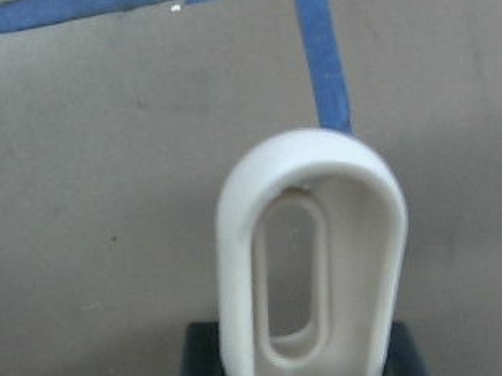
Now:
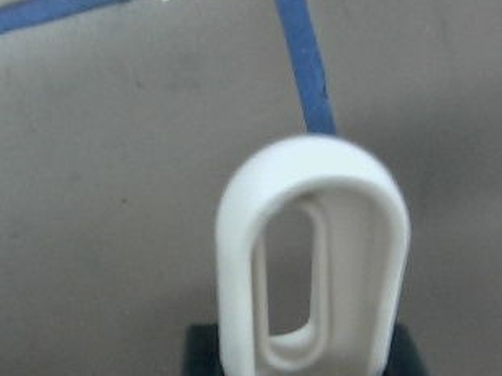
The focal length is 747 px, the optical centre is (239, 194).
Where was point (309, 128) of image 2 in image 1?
hidden
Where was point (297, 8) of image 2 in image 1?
[322, 28]
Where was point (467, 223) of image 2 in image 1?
[497, 273]
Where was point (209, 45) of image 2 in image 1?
[221, 64]
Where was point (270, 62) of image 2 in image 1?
[289, 86]
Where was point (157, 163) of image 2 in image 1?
[155, 196]
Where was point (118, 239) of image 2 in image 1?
[105, 284]
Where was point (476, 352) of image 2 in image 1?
out of view
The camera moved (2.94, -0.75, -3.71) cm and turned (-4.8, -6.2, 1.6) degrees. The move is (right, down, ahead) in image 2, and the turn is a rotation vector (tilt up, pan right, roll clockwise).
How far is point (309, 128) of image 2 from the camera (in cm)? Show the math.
Match in image 1: hidden, so can't triangulate
Estimated depth ≈ 27.5 cm
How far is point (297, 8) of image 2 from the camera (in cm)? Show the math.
Match in image 1: (322, 28)
Lens distortion: small
Corrected for the turn = (322, 28) rotated by (4.8, 6.2, -1.6) degrees = (402, -46)
Parallax in x = 402 − 297 = 105 px
Pixels from centre = 402 − 239 = 163 px
Depth = (focal length × move right − pixels from centre × move ahead) / parallax = (747 × 2.94 − 163 × (-3.71)) / 105 = (2196.18 − (-604.73)) / 105 = 2800.91 / 105 = 26.7 cm
